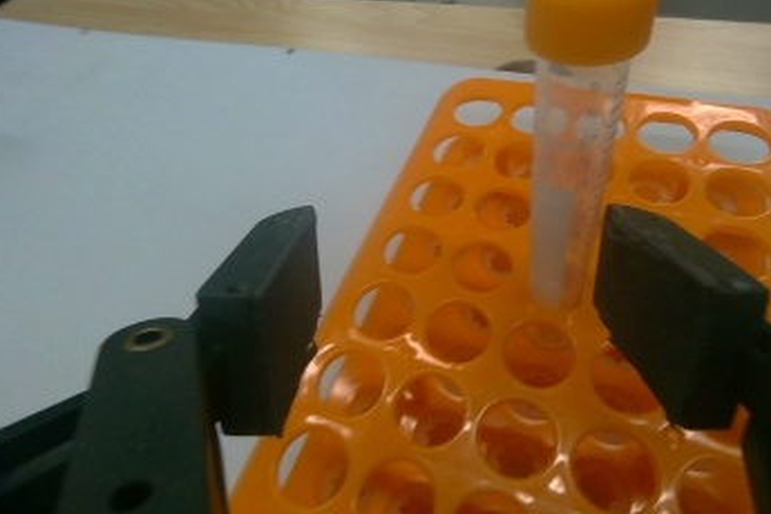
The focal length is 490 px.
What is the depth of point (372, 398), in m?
0.13
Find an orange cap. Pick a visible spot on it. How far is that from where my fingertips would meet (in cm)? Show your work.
Where the fingertips would meet: pixel (462, 274), depth ≈ 11.2 cm
Orange cap: pixel (591, 14), depth ≈ 7.6 cm
Forward = object depth - fingertip depth = 7.6 - 11.2 = -3.6 cm
Right of the fingertips ≈ 1.7 cm
Down from the fingertips ≈ -4.3 cm
Straight-line distance = sqrt(forward^2 + right^2 + down^2) = sqrt((-3.6)^2 + 1.7^2 + (-4.3)^2) = 5.9 cm
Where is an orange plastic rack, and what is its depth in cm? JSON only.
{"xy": [474, 407], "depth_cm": 12.2}
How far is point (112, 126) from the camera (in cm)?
30.3
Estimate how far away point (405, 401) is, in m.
0.13
